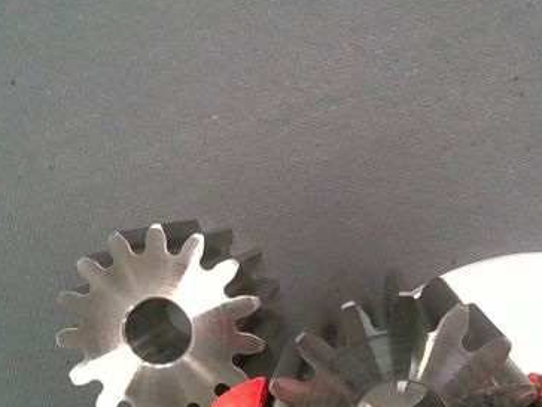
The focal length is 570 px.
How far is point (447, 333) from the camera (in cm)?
8.4
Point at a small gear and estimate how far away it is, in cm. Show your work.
Location: (158, 334)
Edge pixels: (79, 385), (245, 253)
Size in the image = √((245 − 79)² + (385 − 253)²) = 212 px
True size ≈ 5.1 cm
Distance = focal length × true size ÷ size in the image = 570 × 5.1 ÷ 212 = 13.7 cm
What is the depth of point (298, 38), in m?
0.155
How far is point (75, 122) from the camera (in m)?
0.160
